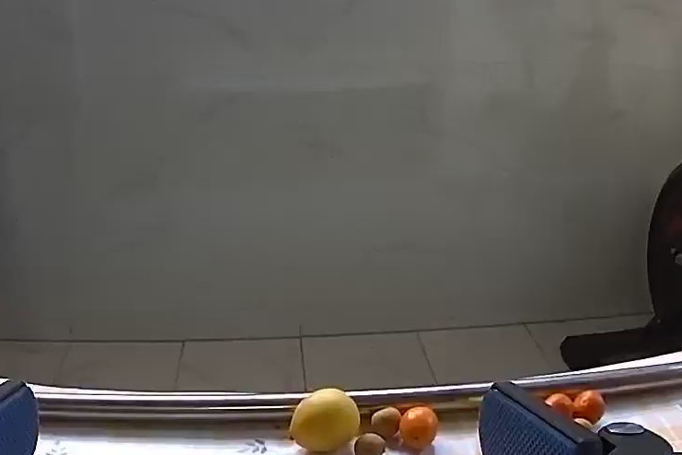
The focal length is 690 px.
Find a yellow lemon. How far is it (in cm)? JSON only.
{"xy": [327, 419], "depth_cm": 58.7}
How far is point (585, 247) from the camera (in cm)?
162.9
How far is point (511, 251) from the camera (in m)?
1.640
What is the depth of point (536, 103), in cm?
150.7
